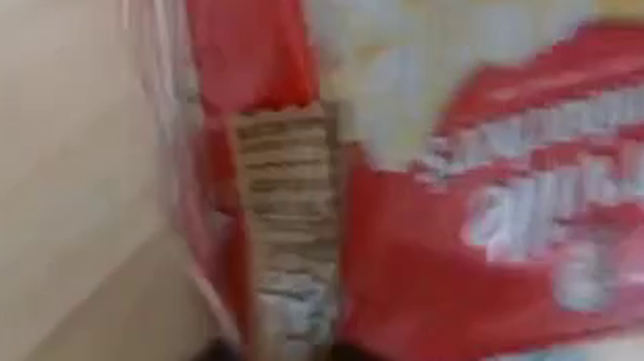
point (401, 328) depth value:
0.106 m
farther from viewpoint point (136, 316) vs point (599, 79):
point (599, 79)
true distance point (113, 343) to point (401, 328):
0.045 m
